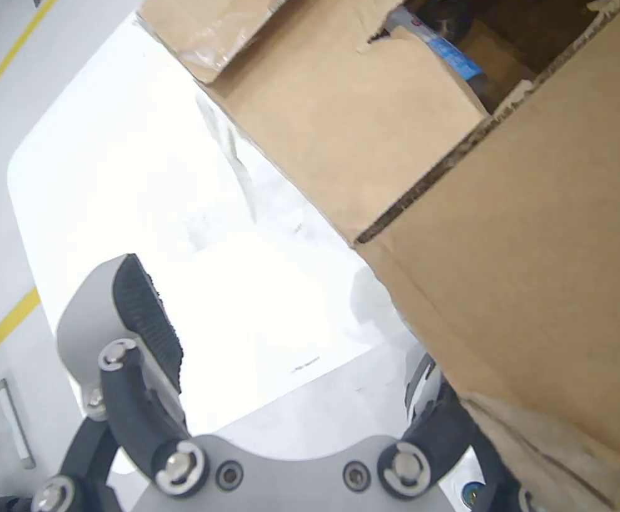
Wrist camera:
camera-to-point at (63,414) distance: 1224 mm.
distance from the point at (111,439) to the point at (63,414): 1696 mm.
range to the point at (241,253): 349 mm.
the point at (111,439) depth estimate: 78 mm.
